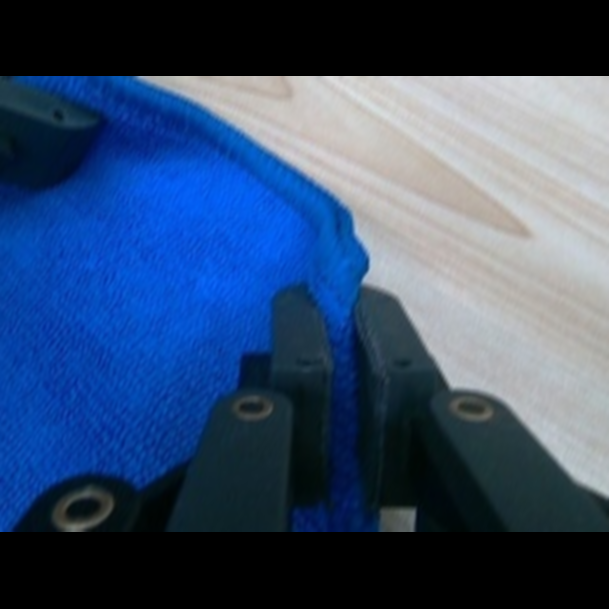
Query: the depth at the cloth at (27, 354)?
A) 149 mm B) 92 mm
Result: B
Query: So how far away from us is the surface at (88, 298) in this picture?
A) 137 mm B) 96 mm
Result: B
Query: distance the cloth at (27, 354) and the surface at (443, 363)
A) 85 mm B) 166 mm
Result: A
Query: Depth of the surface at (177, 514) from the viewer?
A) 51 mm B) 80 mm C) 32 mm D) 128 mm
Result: A
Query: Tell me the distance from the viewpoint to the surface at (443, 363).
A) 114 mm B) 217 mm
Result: A
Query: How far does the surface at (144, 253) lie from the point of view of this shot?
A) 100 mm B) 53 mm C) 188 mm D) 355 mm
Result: A
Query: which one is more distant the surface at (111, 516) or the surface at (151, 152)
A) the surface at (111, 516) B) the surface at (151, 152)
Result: B
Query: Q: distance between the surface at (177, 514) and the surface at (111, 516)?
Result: 9 mm
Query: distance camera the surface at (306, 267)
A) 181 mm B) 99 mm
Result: B
